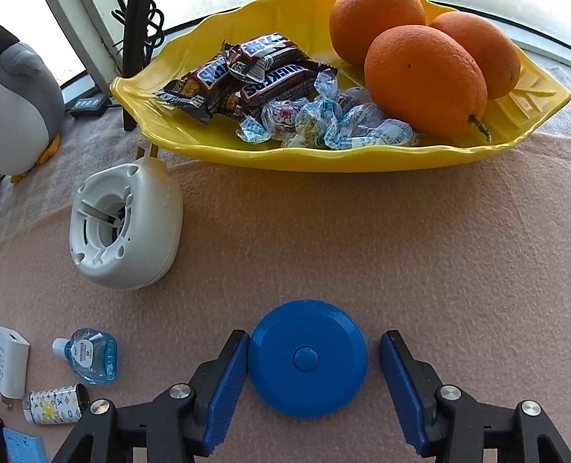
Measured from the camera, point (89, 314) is 0.144 m away.
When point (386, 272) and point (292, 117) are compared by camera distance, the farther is point (292, 117).
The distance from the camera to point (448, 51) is 0.108 m.
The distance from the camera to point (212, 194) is 0.164 m.
